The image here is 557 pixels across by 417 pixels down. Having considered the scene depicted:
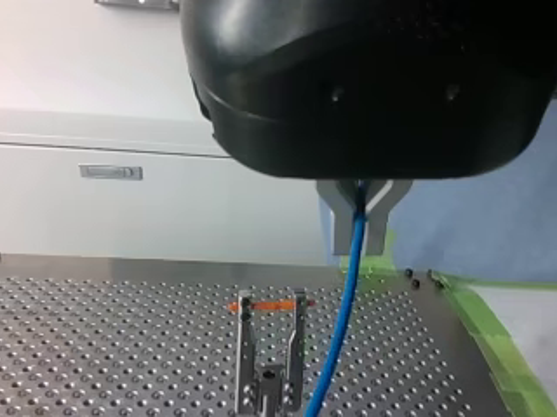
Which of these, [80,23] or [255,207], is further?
[80,23]

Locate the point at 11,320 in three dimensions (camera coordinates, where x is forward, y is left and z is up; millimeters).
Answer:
(516, 251, -106)

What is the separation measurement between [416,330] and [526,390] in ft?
0.389

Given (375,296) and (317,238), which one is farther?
(317,238)

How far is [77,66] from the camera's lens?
1283mm

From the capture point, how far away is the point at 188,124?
128.3cm

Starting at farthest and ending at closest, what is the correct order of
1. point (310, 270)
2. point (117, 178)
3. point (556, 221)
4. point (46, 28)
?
point (46, 28) > point (117, 178) > point (556, 221) > point (310, 270)

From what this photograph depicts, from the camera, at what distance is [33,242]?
113.1cm

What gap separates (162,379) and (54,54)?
1052 mm

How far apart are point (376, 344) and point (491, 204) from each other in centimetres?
51.4

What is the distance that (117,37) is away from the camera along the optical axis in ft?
4.170

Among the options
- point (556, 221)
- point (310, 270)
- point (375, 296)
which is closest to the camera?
point (375, 296)

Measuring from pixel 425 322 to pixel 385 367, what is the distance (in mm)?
102

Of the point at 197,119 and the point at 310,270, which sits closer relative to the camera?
the point at 310,270

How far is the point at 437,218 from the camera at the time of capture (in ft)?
2.994

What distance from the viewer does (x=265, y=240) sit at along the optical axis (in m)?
1.143

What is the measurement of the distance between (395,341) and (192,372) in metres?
0.199

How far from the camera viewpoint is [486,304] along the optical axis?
601 mm

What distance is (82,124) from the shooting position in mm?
1204

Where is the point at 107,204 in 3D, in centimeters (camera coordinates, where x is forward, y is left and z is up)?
(110.8, 34.8, 0.8)

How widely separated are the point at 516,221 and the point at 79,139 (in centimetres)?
83.5

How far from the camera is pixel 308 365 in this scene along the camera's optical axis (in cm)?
47.0

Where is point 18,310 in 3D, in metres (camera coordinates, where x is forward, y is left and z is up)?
(0.535, 0.253, -0.100)
